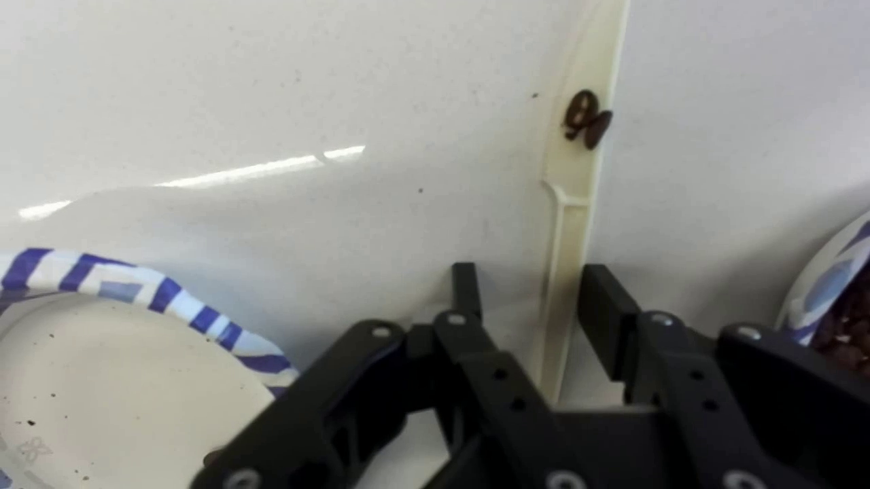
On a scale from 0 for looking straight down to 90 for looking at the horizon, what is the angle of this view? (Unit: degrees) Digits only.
20
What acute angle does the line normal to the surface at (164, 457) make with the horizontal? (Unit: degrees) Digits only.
88
